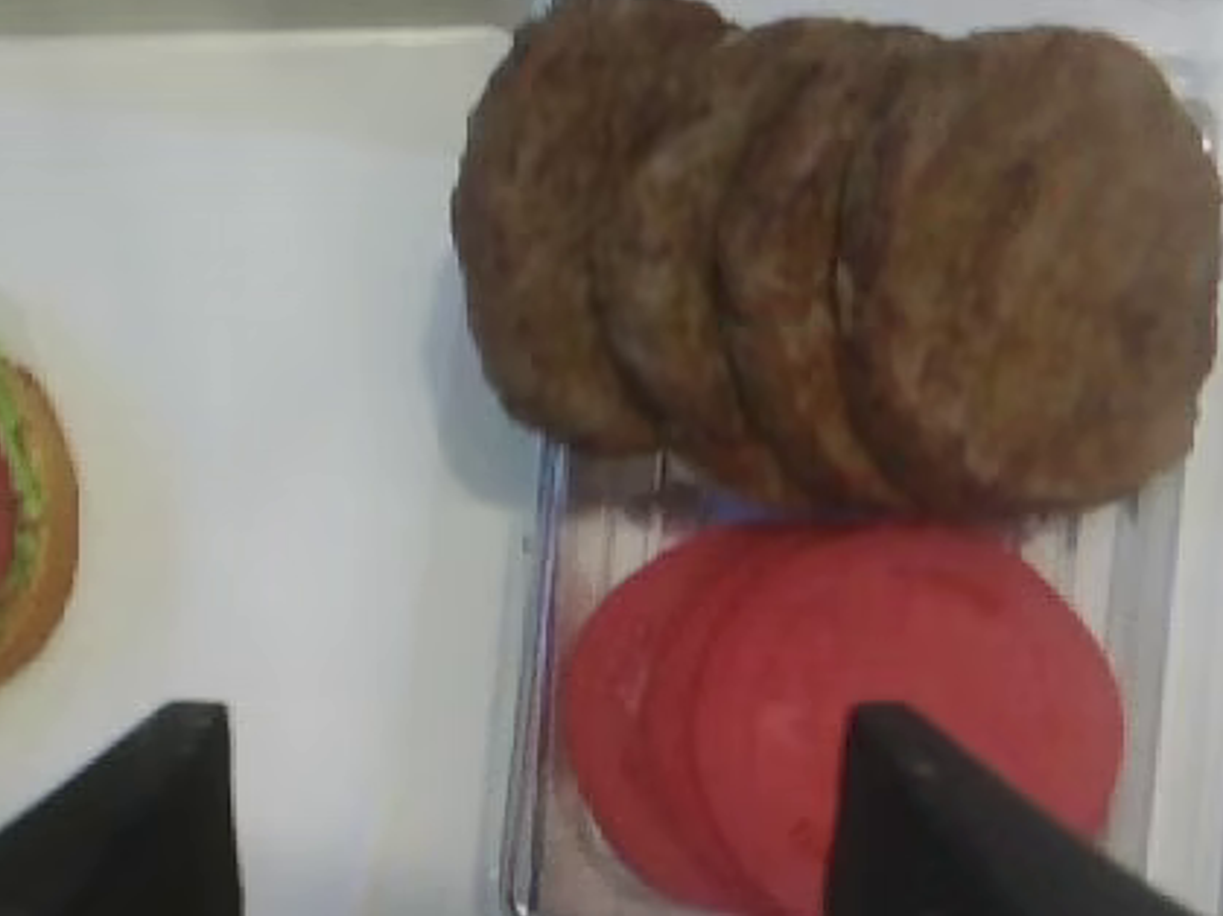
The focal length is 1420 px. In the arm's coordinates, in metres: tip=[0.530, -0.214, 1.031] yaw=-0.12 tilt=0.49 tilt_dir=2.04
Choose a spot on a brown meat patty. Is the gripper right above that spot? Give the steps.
Brown meat patty: at (1034, 240)
Spot straight below the gripper: (767, 662)
Offset right in the image ~ 0.050 m
Offset up in the image ~ 0.080 m
Image right, in the arm's axes = (cos(yaw), sin(yaw)) = (cos(-0.12), sin(-0.12)) = (0.993, -0.120)
Image up, in the arm's axes = (-sin(yaw), cos(yaw)) = (0.120, 0.993)
Move = offset right * image right + offset up * image up = 0.050 * (0.993, -0.120) + 0.080 * (0.120, 0.993) = (0.059, 0.073) m
Goal = tip + move = (0.530, -0.214) + (0.059, 0.073) = (0.589, -0.141) m
Distance to move = sqrt(0.059**2 + 0.073**2) = 0.094 m
Lined up (within 0.02 m)? 0.094 >= 0.02, so no
